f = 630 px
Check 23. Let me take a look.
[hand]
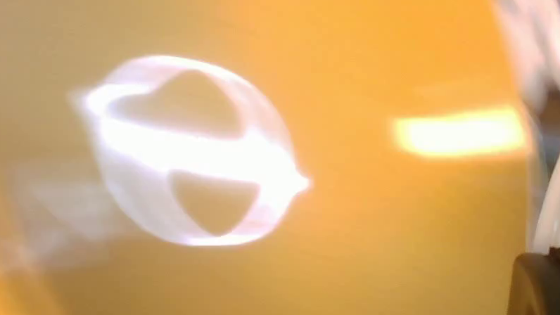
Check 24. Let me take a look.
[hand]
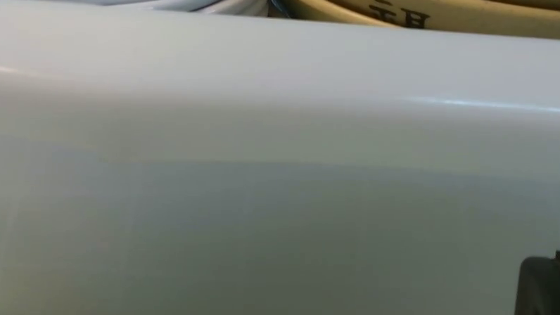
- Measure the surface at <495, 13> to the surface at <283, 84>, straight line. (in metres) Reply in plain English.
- They're about 0.102 m apart.
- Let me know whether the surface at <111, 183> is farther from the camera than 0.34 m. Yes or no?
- No.
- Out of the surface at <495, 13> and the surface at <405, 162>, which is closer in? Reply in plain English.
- The surface at <405, 162> is closest.
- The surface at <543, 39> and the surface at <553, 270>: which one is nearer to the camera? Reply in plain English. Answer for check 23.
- The surface at <553, 270> is closest.
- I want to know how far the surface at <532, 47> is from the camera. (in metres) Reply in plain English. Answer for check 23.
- The camera is 0.454 m from the surface at <532, 47>.
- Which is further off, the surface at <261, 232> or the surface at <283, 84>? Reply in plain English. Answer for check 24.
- Probably the surface at <261, 232>.
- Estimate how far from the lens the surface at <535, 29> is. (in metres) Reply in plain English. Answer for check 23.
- Estimated at 0.452 m.
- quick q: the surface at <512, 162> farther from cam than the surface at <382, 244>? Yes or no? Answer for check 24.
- No.
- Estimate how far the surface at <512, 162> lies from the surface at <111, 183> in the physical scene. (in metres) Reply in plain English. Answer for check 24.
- Looks like 0.103 m.
